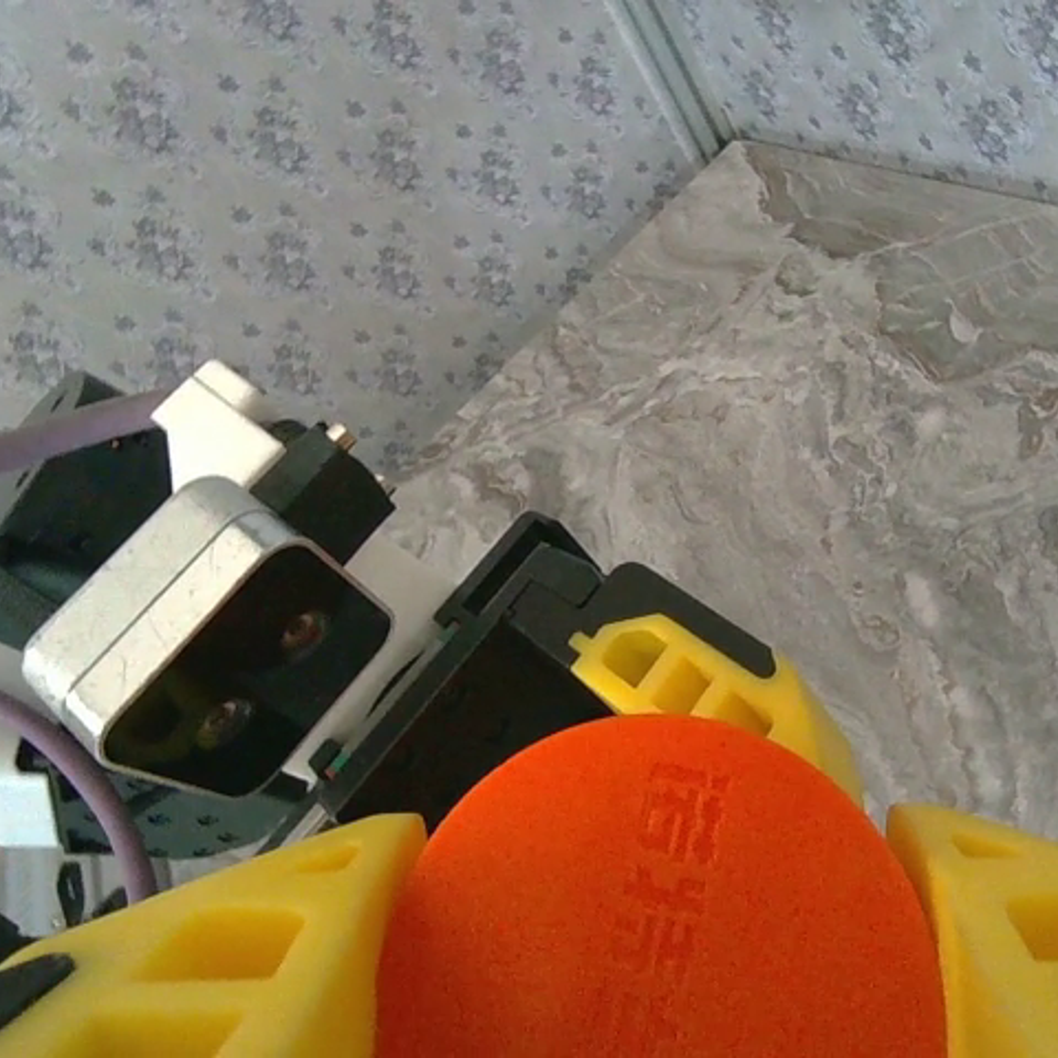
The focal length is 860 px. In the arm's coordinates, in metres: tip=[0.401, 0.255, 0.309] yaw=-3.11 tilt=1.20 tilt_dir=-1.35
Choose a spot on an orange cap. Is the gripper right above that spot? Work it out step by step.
Orange cap: pixel (655, 887)
Where the gripper would land: (651, 855)
Gap right in the image ≈ 0.005 m
Gap up in the image ≈ -0.007 m
Image right, in the arm's axes = (cos(yaw), sin(yaw)) = (cos(-3.11), sin(-3.11)) = (-1.000, -0.032)
Image up, in the arm's axes = (-sin(yaw), cos(yaw)) = (0.032, -1.000)
Move = gap right × image right + gap up × image up = 0.005 × (-1.000, -0.032) + (-0.007) × (0.032, -1.000) = (-0.005, 0.007) m
Target = tip + move = (0.401, 0.255) + (-0.005, 0.007) = (0.396, 0.262) m
Length of the move = √((-0.005)² + 0.007²) = 0.009 m
Lined up (within 0.02 m)? 0.009 < 0.02, so yes
